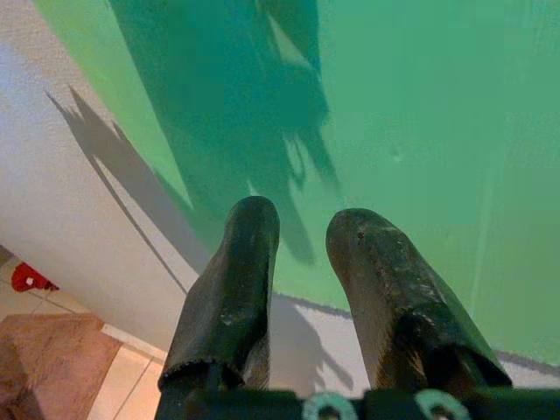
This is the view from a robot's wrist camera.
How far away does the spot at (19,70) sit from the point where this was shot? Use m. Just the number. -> 0.244
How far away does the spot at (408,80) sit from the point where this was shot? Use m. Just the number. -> 0.113
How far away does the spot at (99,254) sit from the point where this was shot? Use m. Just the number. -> 0.477
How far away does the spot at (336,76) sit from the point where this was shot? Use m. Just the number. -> 0.125
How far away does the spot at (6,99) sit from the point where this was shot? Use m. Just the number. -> 0.286
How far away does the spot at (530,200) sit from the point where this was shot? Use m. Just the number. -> 0.124
